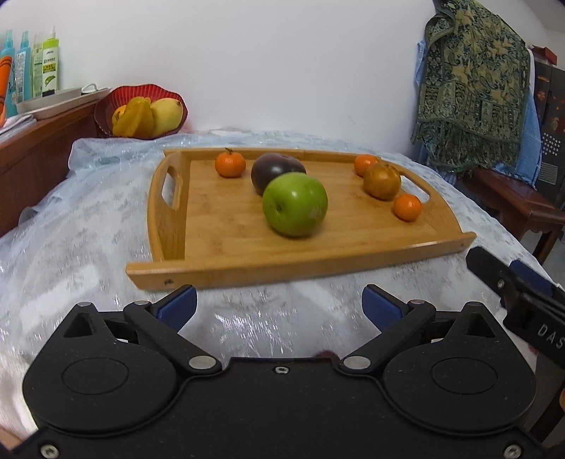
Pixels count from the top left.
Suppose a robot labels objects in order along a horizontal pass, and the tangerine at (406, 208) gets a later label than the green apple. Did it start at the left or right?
left

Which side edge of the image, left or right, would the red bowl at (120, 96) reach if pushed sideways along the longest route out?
right

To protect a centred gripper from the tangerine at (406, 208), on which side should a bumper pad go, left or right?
right

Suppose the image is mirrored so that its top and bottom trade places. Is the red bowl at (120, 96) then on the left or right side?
left

